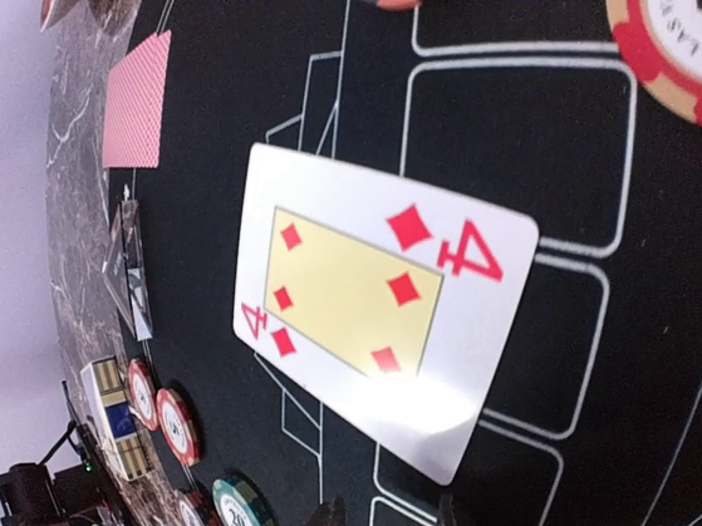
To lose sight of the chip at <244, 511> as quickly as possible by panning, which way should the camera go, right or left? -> right
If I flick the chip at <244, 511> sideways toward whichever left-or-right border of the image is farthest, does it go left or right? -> right
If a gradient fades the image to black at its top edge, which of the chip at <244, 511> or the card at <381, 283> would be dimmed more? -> the card
